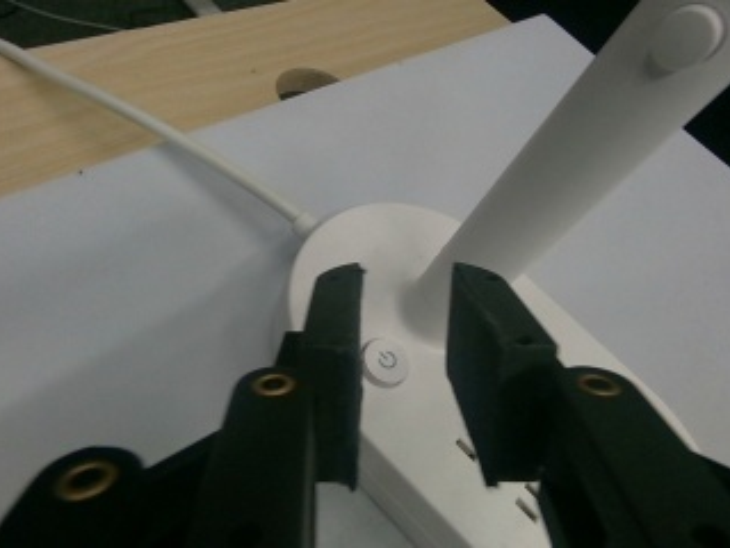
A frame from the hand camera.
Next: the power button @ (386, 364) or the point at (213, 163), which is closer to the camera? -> The power button @ (386, 364).
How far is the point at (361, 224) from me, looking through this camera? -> 18.4 centimetres.
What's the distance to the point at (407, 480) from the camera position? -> 14.1 centimetres.
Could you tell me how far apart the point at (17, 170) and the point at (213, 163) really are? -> 8.5 centimetres.
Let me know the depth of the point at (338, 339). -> 7.8 centimetres.
